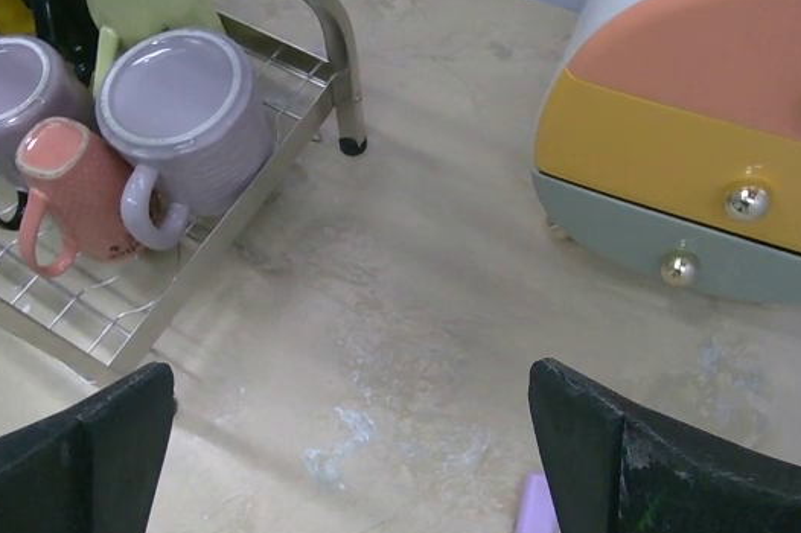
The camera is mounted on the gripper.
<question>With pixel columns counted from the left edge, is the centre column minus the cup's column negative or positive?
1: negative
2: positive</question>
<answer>2</answer>
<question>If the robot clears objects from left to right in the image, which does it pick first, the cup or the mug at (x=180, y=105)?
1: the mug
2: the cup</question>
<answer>2</answer>
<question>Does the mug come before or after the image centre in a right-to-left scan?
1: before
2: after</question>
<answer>2</answer>
